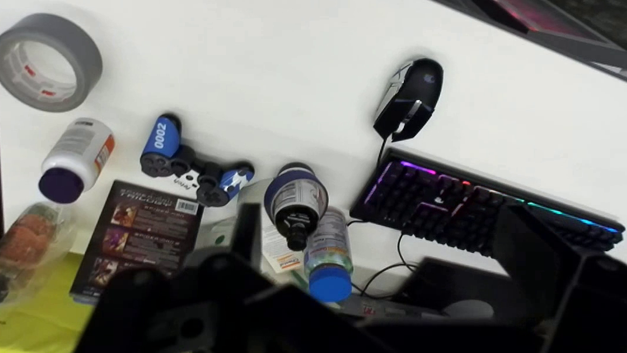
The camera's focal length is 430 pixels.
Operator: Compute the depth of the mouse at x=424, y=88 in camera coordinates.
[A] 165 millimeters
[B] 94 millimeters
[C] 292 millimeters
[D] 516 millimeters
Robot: [D] 516 millimeters
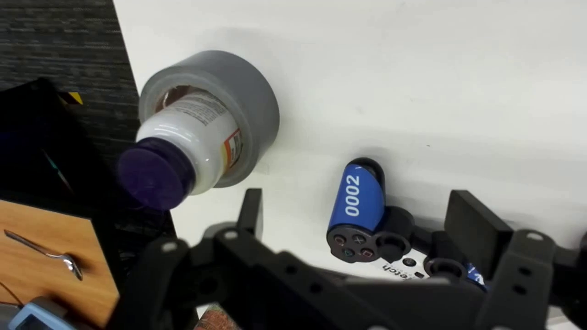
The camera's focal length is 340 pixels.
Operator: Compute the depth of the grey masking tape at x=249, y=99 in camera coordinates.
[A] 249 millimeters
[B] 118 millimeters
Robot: [A] 249 millimeters
